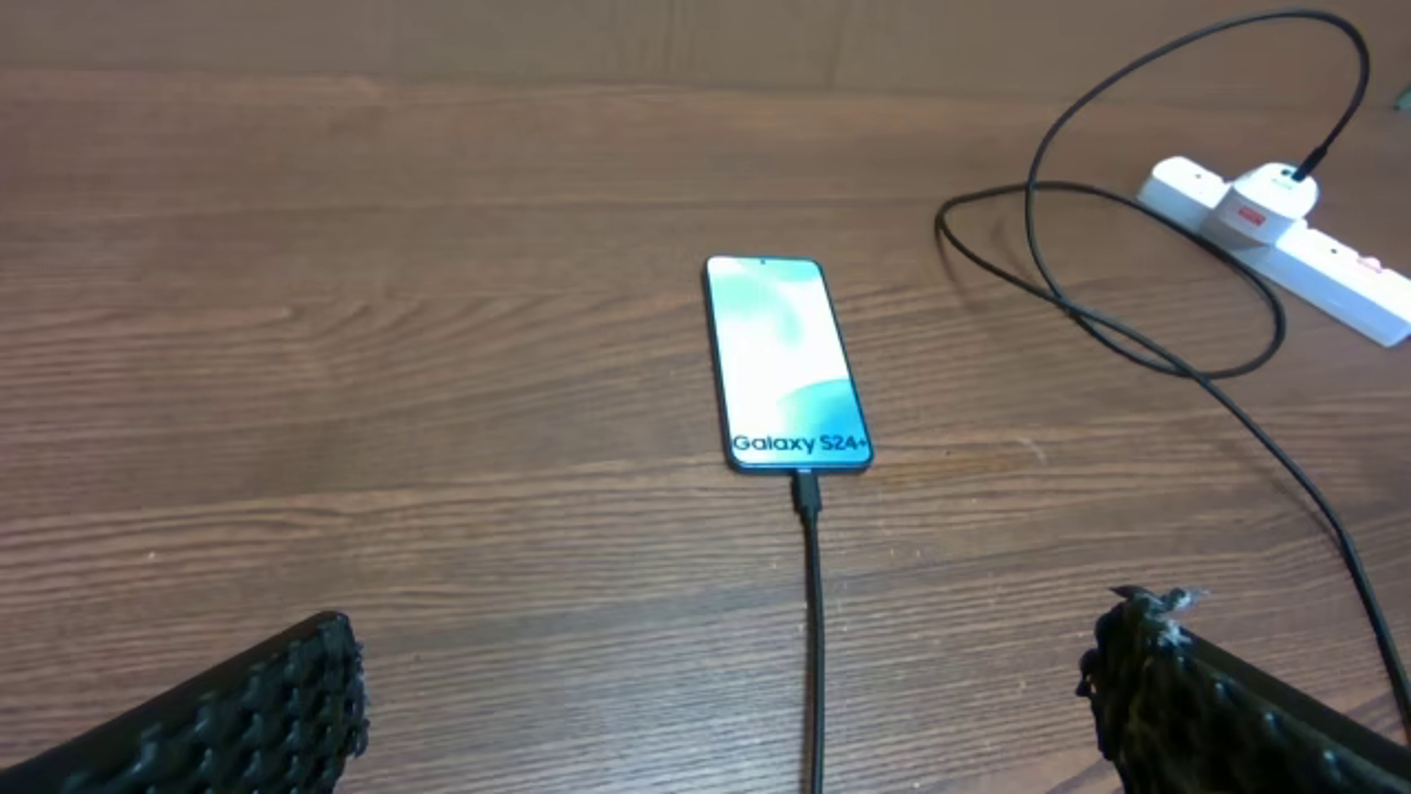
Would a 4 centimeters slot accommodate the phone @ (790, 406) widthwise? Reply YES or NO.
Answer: NO
